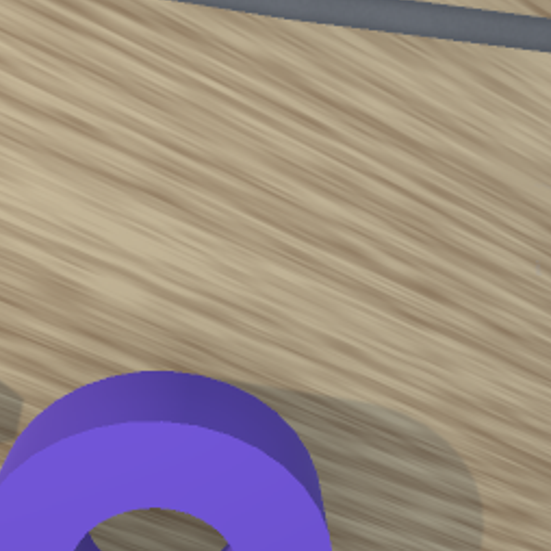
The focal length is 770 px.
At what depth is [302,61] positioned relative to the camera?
13.3cm

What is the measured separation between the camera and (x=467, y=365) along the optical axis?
6.13 inches

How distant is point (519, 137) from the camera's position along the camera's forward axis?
0.459ft

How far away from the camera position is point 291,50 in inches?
5.21
